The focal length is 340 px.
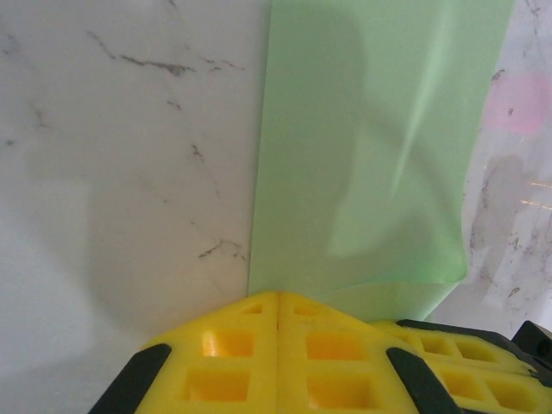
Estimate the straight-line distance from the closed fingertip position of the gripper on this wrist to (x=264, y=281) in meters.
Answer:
0.012

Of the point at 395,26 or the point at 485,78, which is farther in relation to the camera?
the point at 485,78

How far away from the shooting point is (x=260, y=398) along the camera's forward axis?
0.049 m

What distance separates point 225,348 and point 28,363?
0.036 metres

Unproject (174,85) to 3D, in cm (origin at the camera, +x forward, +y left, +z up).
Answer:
(6.3, 1.9, 2.2)

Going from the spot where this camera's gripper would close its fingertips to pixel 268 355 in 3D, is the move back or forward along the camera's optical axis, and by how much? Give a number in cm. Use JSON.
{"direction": "back", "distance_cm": 3.5}

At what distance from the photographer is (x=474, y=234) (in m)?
0.154

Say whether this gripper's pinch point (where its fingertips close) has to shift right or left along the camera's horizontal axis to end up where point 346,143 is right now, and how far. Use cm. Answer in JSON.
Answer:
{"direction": "right", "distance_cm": 1.8}

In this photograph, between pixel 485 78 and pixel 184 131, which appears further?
pixel 485 78

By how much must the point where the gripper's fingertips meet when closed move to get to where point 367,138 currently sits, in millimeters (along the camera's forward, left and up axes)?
(1, -25, 49)

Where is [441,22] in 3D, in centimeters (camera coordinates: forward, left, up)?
(10.0, -5.0, 5.5)

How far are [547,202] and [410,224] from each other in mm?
137

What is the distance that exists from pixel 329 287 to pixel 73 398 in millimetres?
69

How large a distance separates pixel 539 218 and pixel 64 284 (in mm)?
239

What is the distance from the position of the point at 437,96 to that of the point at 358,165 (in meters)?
0.040

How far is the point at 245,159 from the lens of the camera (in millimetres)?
75

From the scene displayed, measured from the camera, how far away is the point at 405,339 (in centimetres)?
10.8

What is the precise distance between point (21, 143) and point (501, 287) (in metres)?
0.231

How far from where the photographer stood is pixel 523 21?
12.5 cm

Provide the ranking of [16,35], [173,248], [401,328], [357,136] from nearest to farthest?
1. [16,35]
2. [173,248]
3. [357,136]
4. [401,328]

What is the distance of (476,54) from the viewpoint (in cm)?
11.5

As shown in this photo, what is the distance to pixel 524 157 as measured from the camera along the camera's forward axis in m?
0.161

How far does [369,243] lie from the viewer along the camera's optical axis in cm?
10.9

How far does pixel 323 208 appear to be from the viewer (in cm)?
9.3

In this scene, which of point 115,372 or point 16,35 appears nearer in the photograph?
point 16,35

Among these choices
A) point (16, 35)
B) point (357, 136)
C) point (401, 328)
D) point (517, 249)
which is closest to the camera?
point (16, 35)

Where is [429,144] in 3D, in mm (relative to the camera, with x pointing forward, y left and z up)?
(113, -52, 21)
